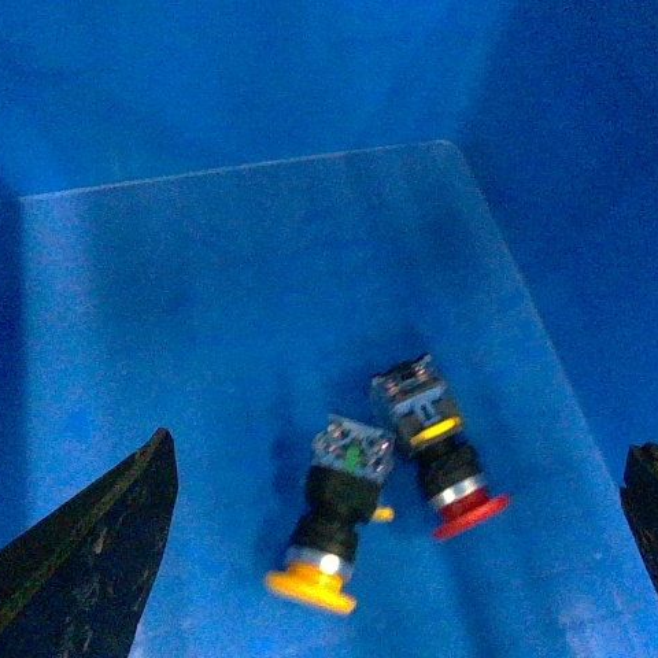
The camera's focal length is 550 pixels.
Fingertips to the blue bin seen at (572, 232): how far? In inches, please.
about 9 inches
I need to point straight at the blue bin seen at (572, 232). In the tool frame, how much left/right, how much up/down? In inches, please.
right: 4 inches / down: 1 inch
